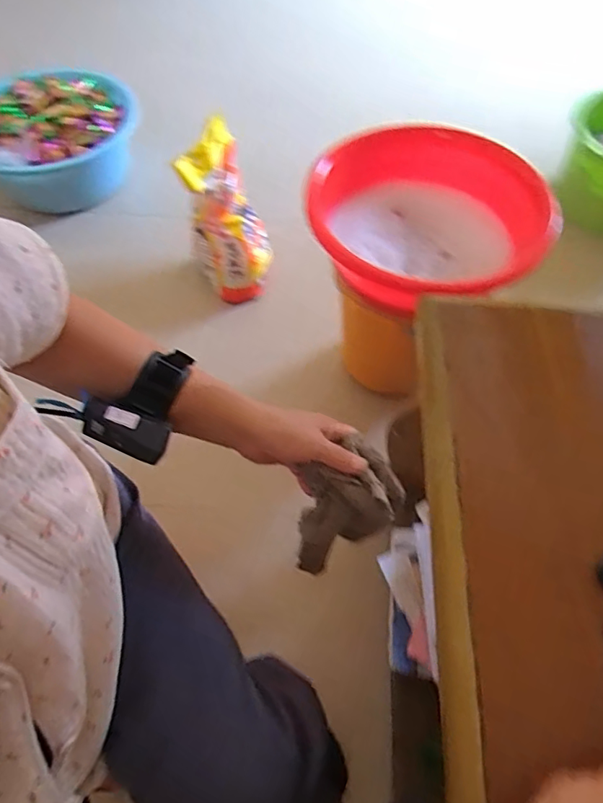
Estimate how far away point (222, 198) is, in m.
1.096
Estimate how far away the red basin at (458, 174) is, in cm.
82.2
